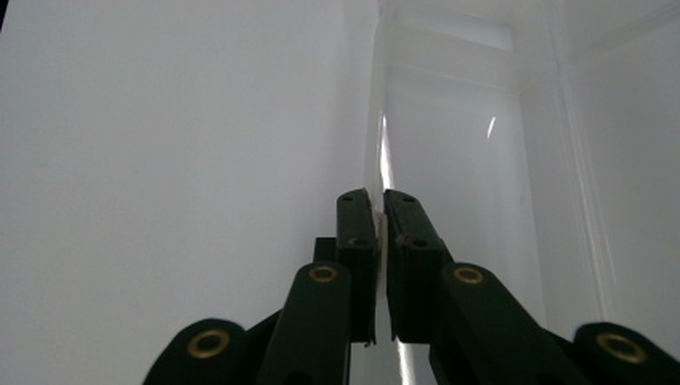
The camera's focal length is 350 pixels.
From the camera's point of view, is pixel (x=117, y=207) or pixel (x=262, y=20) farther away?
Pixel (x=262, y=20)
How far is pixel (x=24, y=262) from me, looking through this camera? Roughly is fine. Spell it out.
Four inches
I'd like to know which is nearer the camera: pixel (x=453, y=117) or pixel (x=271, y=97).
Pixel (x=453, y=117)
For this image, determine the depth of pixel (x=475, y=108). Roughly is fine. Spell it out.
Five inches
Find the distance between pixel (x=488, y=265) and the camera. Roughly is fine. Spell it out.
Five inches
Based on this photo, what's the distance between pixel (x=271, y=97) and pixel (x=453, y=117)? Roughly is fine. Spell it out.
Three inches
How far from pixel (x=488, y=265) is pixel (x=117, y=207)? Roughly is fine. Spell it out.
Five inches
